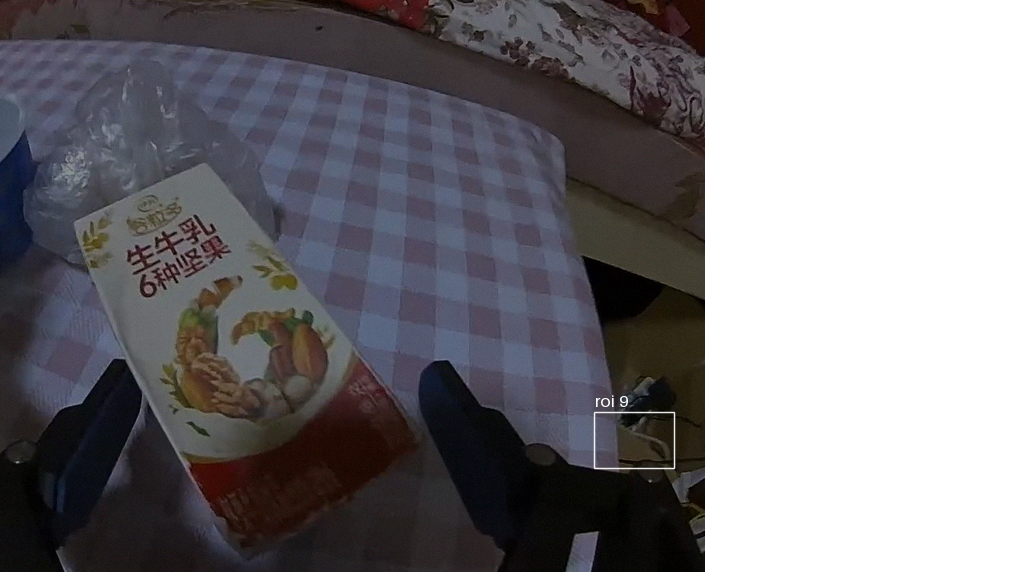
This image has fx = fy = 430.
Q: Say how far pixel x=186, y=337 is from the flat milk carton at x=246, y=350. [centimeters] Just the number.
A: 1.6
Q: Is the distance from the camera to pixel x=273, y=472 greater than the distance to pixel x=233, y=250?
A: no
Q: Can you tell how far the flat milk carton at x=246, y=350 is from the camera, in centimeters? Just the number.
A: 9.8
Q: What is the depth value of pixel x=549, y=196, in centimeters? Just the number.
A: 22.8
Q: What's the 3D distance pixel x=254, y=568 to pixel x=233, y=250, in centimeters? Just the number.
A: 9.0
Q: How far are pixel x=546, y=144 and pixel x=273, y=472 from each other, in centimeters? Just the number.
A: 30.9
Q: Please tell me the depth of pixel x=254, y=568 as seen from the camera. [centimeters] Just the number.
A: 9.7
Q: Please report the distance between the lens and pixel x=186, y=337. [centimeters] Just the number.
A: 9.8
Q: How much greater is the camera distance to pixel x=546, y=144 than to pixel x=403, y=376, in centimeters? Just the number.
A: 15.3
